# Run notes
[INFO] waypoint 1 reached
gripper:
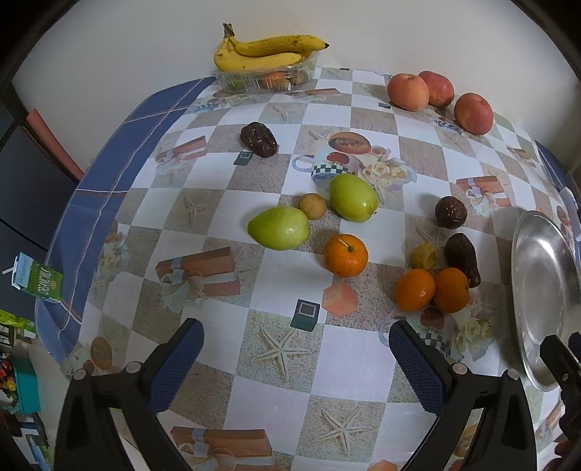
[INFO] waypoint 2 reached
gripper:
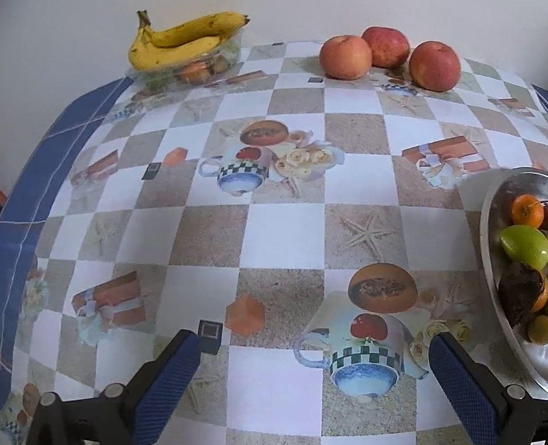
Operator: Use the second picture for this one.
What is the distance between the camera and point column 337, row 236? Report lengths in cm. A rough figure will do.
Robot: about 22 centimeters
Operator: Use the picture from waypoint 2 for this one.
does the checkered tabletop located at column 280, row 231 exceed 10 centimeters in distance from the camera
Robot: yes
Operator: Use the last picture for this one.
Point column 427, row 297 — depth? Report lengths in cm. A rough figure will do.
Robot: about 18 centimeters
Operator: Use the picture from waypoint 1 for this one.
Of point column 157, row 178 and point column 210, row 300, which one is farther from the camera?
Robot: point column 157, row 178
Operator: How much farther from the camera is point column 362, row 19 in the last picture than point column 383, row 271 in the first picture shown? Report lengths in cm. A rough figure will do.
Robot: 19 centimeters
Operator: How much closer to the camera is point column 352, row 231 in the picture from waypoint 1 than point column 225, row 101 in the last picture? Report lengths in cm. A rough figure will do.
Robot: 14 centimeters
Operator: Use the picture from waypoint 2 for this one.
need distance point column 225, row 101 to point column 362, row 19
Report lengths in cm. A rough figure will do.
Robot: about 30 centimeters
